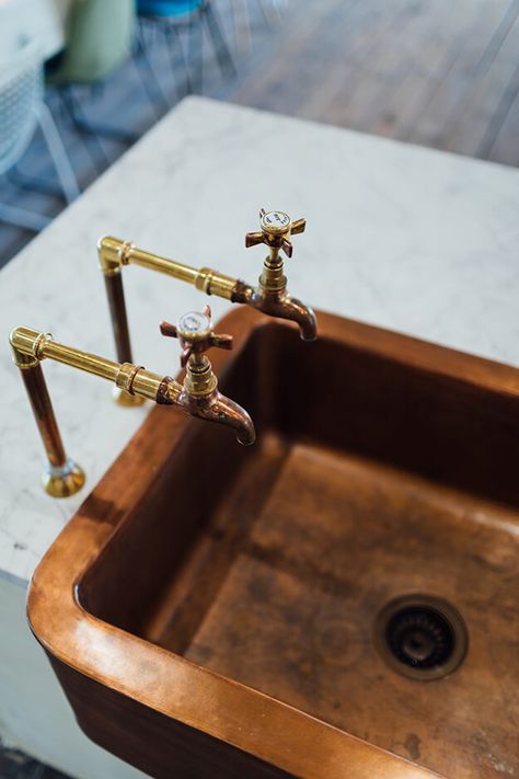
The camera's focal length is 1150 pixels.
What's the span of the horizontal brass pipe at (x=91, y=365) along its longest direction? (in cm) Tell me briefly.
16.1 cm end to end.
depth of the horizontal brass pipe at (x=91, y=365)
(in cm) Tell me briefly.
Roughly 104.1 cm from the viewpoint.
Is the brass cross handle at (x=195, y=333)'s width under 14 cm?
Yes.
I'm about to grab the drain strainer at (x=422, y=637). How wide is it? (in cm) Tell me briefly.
Around 10.6 cm across.
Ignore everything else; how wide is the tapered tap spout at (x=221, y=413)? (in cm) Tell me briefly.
It's about 2.3 cm across.
